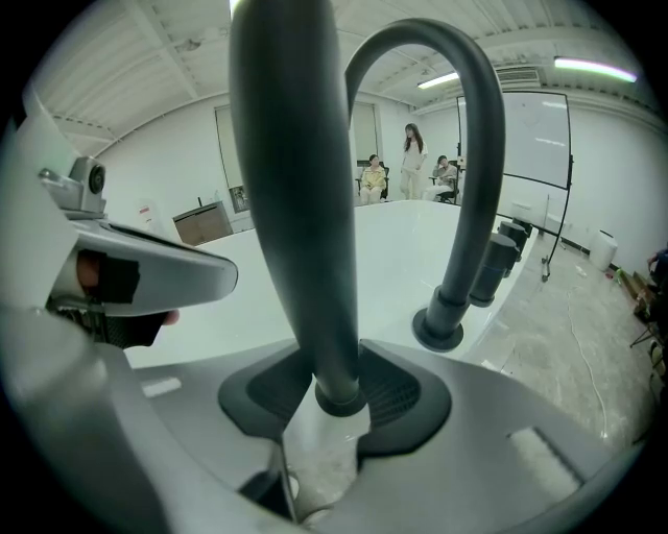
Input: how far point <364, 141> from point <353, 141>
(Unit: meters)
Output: 0.44
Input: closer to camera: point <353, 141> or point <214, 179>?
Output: point <214, 179>
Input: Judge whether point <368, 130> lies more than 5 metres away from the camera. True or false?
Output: false
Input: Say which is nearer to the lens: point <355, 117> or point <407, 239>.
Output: point <407, 239>
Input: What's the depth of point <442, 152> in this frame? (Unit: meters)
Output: 2.86
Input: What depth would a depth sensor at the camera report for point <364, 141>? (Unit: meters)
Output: 3.00
